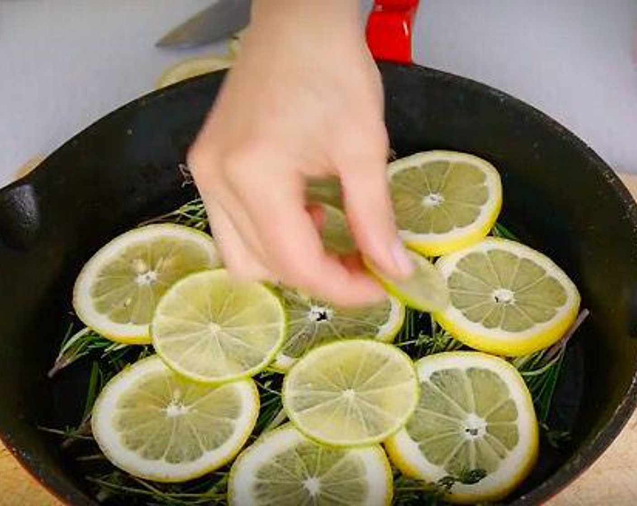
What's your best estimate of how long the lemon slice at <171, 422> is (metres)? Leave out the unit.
0.06

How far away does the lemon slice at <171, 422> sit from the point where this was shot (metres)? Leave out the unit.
0.60

